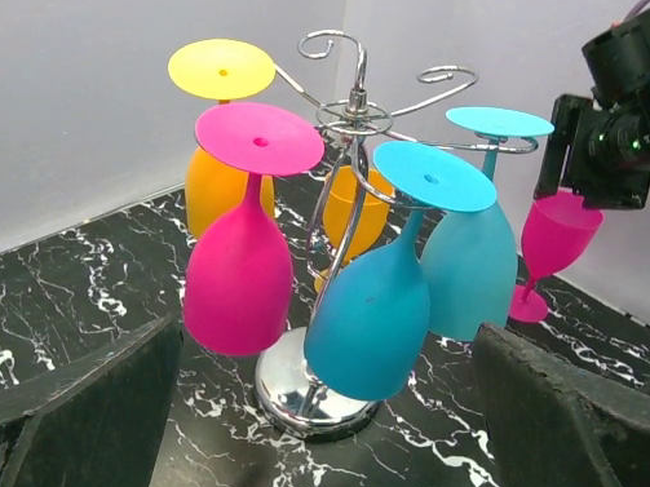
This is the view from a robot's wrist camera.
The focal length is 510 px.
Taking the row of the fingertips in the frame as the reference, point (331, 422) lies below it.
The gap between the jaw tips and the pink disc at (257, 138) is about 19 centimetres.
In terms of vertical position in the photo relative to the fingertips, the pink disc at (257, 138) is further up.
